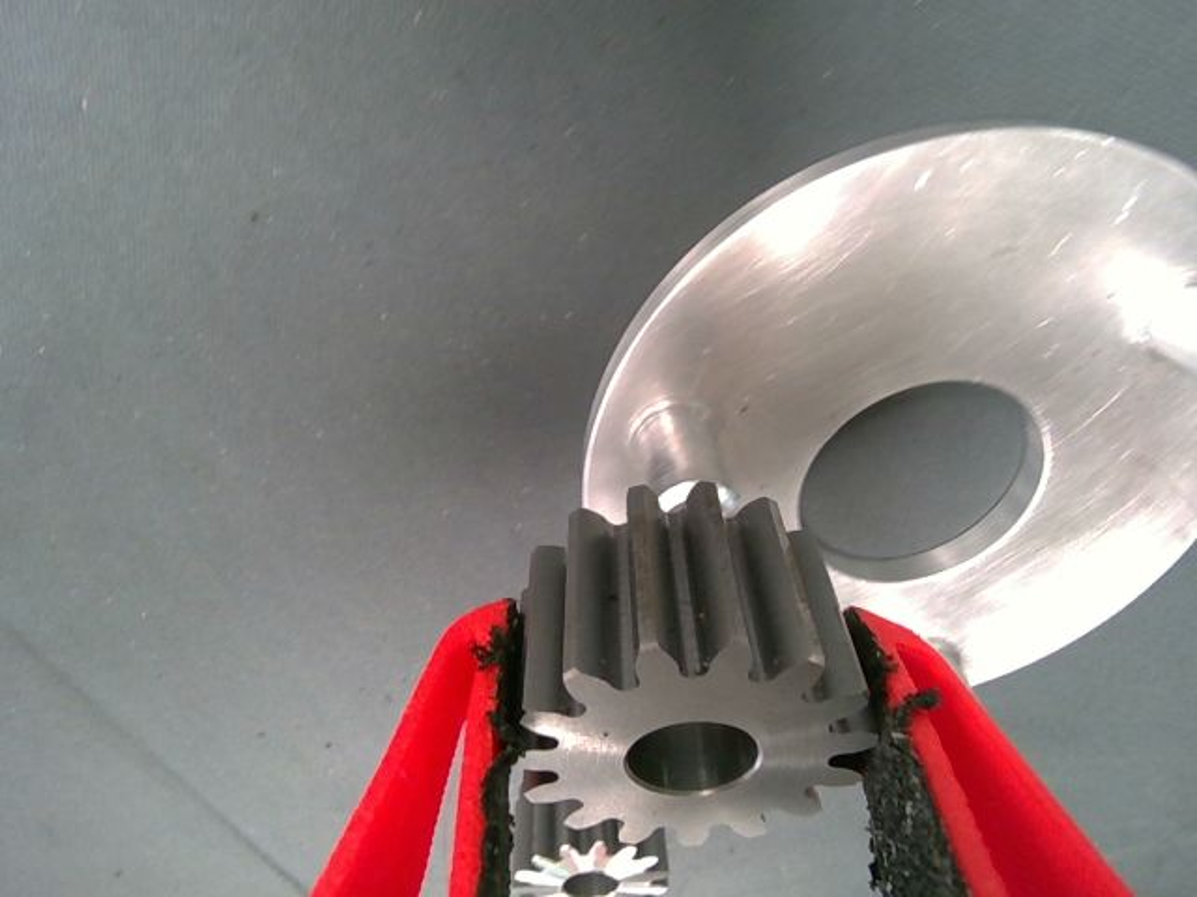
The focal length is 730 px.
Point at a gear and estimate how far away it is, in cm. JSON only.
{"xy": [696, 692], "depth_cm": 7.6}
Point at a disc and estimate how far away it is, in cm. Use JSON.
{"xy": [1012, 260], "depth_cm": 12.3}
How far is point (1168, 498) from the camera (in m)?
0.16
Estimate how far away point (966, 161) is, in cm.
11.4
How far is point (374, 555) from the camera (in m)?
0.16
